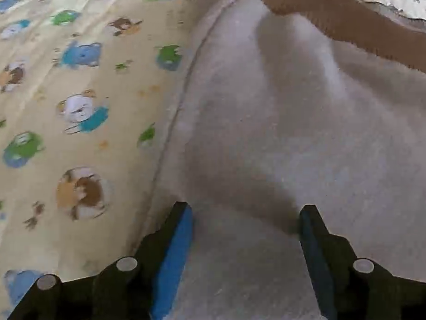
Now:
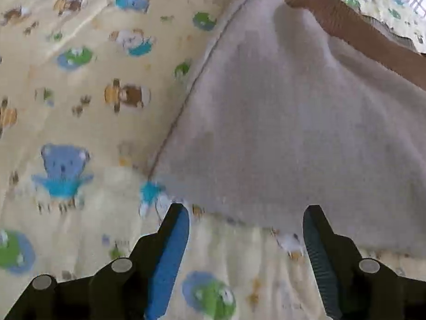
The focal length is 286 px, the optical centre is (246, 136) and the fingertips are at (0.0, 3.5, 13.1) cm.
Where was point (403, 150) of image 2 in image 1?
out of view
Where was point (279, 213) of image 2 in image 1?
[295, 316]
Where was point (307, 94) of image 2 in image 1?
[310, 129]
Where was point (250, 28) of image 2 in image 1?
[226, 55]
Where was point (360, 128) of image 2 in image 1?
[382, 161]
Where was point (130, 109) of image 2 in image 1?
[90, 212]
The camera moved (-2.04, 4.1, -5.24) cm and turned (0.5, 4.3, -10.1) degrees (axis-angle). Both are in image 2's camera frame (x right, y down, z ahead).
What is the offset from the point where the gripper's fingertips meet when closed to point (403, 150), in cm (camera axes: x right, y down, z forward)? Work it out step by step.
In image 1: out of view, so can't triangulate
Estimated depth ≈ 20.6 cm
Right of the camera ≈ 12.7 cm
Down from the camera ≈ 1.1 cm
Offset = (right, down, depth) - fingertips = (12.7, 1.1, 20.6) - (0.0, 3.5, 13.1) = (12.7, -2.4, 7.5) cm
If I closed now, would that point be between the fingertips? no
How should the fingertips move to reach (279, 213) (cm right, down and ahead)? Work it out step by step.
In image 1: (295, 316)
Lens distortion: too large to triangulate
Estimated depth ≈ 16.3 cm
Right of the camera ≈ 2.0 cm
Down from the camera ≈ 4.5 cm
Offset = (right, down, depth) - fingertips = (2.0, 4.5, 16.3) - (0.0, 3.5, 13.1) = (2.0, 1.0, 3.2) cm
If I closed now, would that point be between the fingertips? no
